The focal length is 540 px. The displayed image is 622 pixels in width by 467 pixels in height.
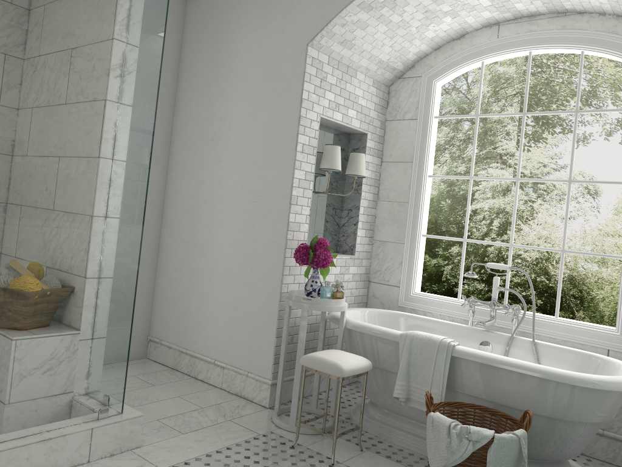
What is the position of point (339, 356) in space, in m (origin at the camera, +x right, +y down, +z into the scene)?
(0.18, 0.91, 3.39)

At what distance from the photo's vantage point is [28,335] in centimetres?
268

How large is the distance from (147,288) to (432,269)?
639 cm

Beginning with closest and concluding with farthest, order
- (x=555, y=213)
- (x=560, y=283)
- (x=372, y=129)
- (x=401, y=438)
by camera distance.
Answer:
(x=401, y=438)
(x=560, y=283)
(x=372, y=129)
(x=555, y=213)

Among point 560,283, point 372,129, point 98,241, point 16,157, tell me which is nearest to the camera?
point 16,157

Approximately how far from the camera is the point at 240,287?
4307 mm

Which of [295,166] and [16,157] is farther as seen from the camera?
[295,166]

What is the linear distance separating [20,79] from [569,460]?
3860mm

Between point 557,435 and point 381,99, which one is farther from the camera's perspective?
point 381,99

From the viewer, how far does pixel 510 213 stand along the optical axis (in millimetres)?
9267

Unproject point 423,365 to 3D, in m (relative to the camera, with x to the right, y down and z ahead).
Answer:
(0.70, 0.96, 3.34)

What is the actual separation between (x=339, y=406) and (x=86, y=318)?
1.53m

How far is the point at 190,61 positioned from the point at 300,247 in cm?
219

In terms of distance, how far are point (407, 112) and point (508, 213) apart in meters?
5.18

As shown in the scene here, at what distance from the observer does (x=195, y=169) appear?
4.77 metres

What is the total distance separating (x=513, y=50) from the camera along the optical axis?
4306mm

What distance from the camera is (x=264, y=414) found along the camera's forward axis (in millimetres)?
3894

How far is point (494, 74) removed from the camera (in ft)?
31.6

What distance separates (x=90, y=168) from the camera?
2872 mm

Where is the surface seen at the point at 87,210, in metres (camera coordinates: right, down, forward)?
(-1.20, 0.00, 2.88)

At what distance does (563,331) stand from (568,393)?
1.05 meters

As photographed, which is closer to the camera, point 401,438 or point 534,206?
point 401,438

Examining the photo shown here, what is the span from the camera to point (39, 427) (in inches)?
109
